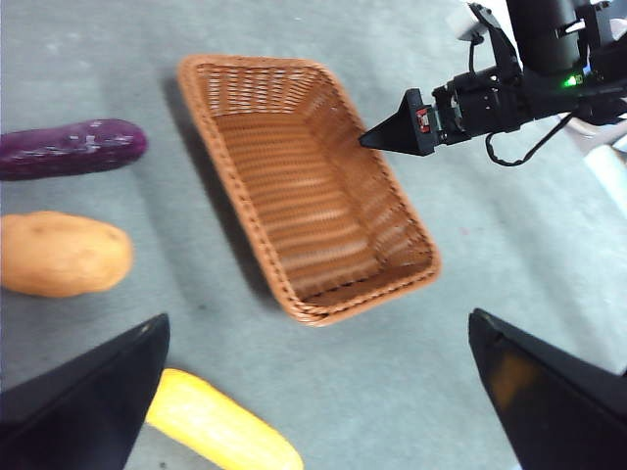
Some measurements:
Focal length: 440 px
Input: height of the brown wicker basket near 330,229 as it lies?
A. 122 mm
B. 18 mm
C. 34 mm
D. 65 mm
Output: D. 65 mm
